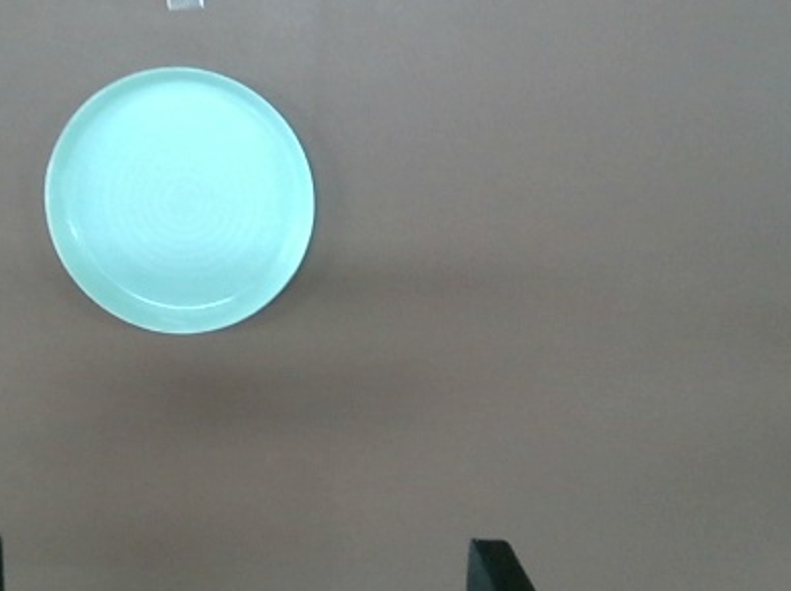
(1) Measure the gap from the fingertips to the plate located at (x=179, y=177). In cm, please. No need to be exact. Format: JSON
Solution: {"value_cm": 41}
